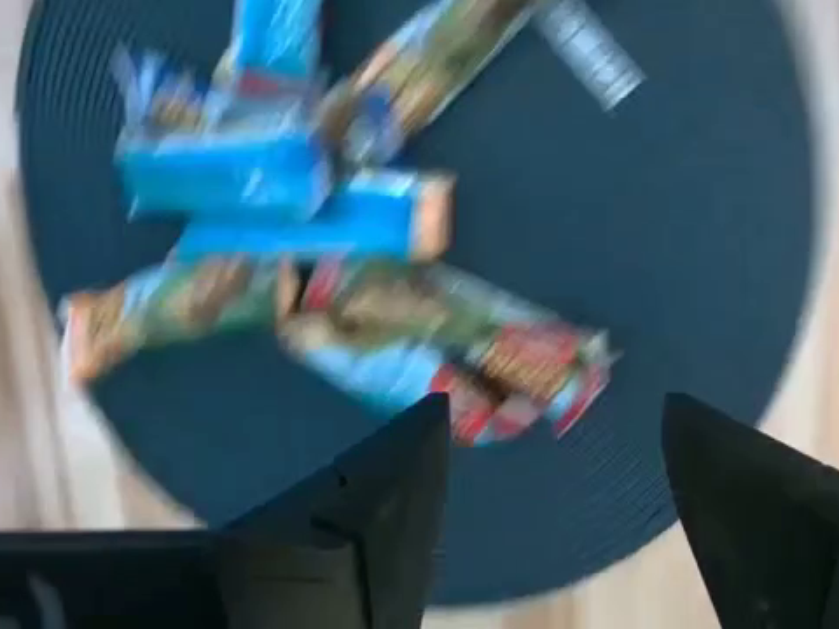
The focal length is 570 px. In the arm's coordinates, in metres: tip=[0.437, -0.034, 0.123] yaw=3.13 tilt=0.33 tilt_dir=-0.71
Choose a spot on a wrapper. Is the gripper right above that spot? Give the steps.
Wrapper: at (180, 303)
Spot straight below the gripper: (608, 318)
Gap right in the image ≈ -0.190 m
Gap up in the image ≈ 0.003 m
Image right, in the arm's axes = (cos(yaw), sin(yaw)) = (cos(3.13), sin(3.13)) = (-1.000, 0.012)
Image up, in the arm's axes = (-sin(yaw), cos(yaw)) = (-0.012, -1.000)
Move = gap right * image right + gap up * image up = -0.190 * (-1.000, 0.012) + 0.003 * (-0.012, -1.000) = (0.190, -0.005) m
Goal = tip + move = (0.437, -0.034) + (0.190, -0.005) = (0.627, -0.039) m
Length of the move = sqrt(0.190^2 + (-0.005)^2) = 0.190 m
Lined up (within 0.02 m)? 0.190 >= 0.02, so no
